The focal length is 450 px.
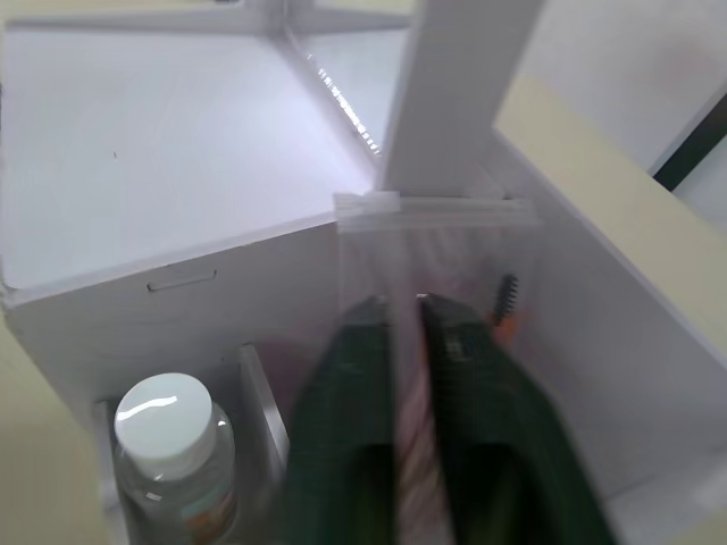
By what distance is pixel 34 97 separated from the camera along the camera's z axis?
168 millimetres

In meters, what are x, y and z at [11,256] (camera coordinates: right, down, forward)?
(-0.098, -0.003, 0.122)

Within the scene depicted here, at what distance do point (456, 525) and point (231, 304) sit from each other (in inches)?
4.01

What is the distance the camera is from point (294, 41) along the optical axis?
23.7 centimetres

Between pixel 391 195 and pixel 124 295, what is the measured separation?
82 mm

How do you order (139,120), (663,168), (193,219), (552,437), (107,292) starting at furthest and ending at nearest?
1. (663,168)
2. (139,120)
3. (193,219)
4. (107,292)
5. (552,437)

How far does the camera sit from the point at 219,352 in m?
0.160

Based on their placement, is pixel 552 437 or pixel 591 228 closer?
pixel 552 437

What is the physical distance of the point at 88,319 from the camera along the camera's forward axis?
0.125m

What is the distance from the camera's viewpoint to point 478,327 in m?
0.077

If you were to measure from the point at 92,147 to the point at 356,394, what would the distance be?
14.8cm

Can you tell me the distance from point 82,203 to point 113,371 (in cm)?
5.5

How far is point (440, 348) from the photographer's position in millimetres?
75

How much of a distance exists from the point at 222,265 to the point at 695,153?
0.699 m

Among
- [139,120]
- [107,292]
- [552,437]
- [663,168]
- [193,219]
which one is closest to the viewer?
[552,437]

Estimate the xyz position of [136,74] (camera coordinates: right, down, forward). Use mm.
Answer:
(-99, -84, 191)

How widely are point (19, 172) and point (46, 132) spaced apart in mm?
22

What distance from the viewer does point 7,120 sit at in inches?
6.21

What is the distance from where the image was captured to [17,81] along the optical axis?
17.2 cm

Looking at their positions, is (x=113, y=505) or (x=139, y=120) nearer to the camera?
(x=113, y=505)

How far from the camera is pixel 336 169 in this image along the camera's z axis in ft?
0.573

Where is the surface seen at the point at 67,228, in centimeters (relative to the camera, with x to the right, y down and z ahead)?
(-8.9, -1.2, 13.2)

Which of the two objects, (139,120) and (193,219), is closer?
(193,219)
